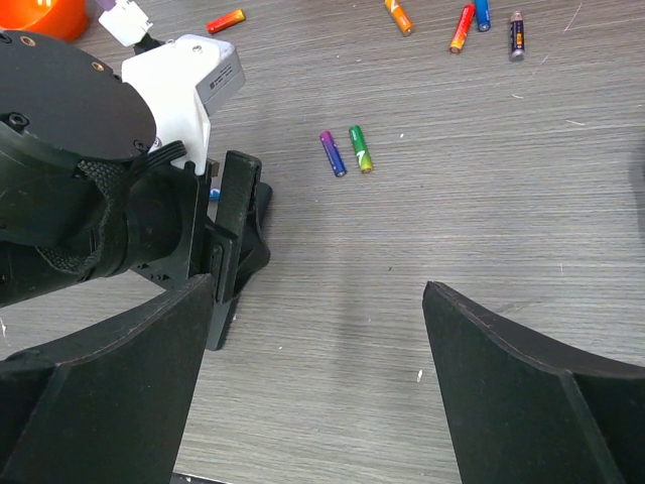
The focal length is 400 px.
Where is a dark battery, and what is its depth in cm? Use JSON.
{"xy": [518, 45], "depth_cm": 31.5}
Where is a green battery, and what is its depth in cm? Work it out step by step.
Location: (364, 158)
Edges: (354, 126), (368, 173)
Size in the image = sqrt((368 - 354)^2 + (173 - 126)^2) = 49 px
Real size: about 4.4 cm
Depth = focal length * real size / size in the image = 400 * 4.4 / 49 = 35.9 cm
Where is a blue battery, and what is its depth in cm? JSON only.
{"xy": [482, 14], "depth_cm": 33.0}
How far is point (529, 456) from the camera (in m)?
0.074
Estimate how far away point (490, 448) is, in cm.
9.0
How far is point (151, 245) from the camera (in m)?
0.216
